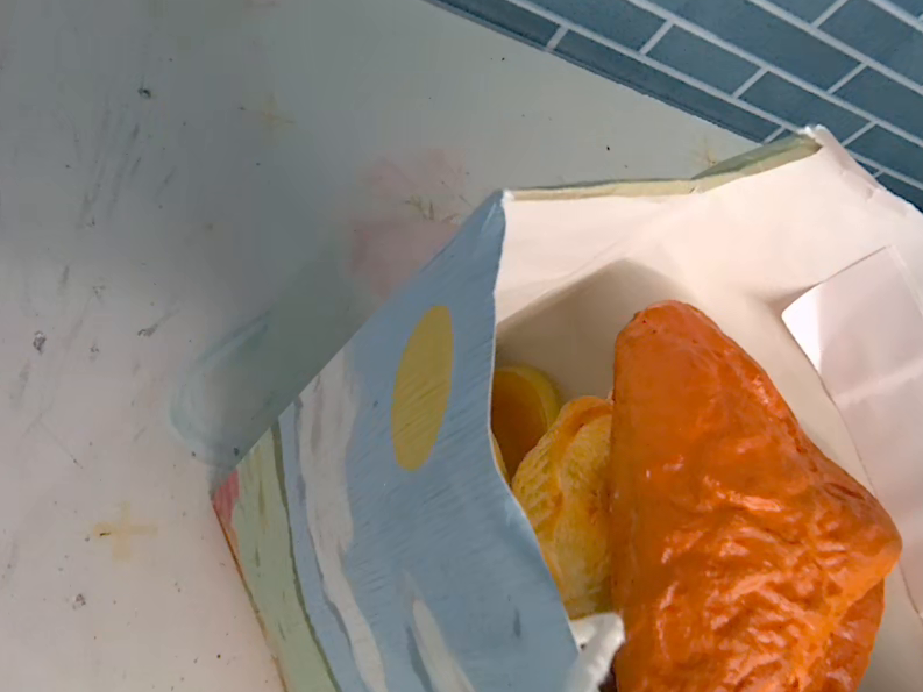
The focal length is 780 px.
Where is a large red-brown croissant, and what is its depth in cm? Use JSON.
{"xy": [752, 544], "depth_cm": 19.0}
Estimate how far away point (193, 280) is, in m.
0.381
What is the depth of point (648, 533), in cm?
19.6
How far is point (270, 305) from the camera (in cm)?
39.6
